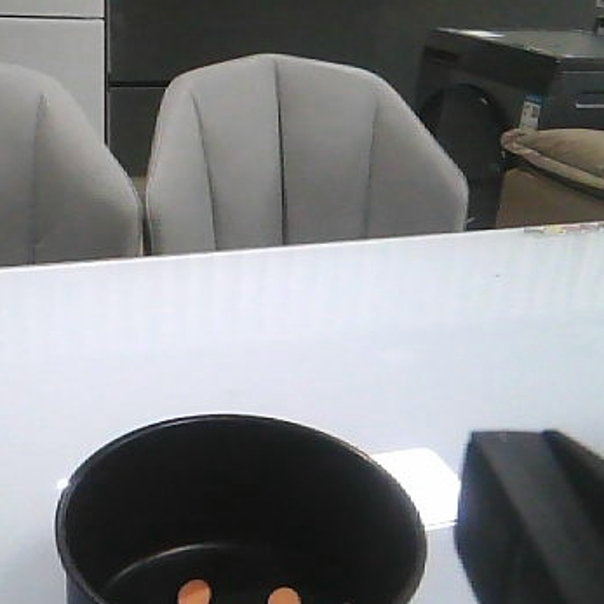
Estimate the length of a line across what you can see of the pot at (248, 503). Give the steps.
Real size ≈ 14.8 cm
Edge pixels: (67, 575), (420, 575)
Apparent size = 420 - 67 = 353 px
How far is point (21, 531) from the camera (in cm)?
51.0
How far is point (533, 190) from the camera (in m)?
1.898
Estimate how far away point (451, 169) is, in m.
1.229
